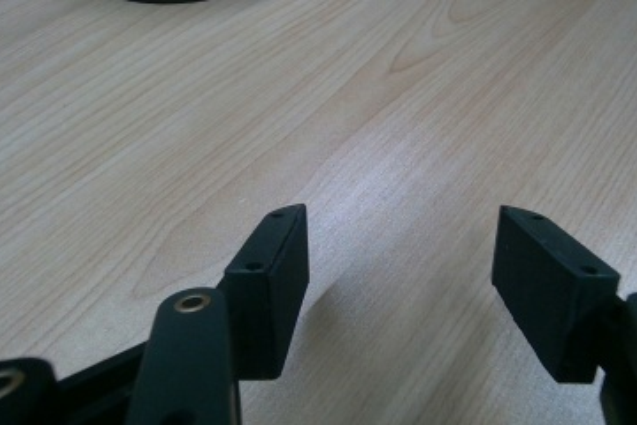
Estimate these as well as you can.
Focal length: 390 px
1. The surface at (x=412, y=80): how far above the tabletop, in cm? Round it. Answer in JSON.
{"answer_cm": 0}
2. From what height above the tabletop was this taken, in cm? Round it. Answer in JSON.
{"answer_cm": 11}
